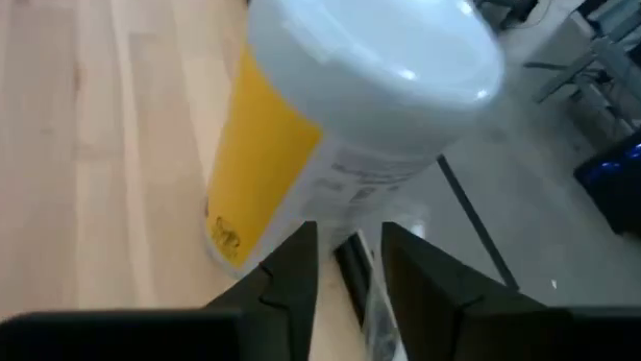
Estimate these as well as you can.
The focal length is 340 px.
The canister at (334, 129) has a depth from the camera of 11.9 centimetres.
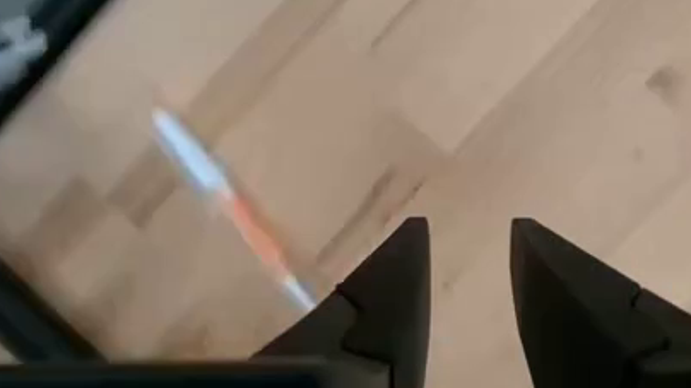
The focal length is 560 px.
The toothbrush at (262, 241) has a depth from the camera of 30.9 centimetres.
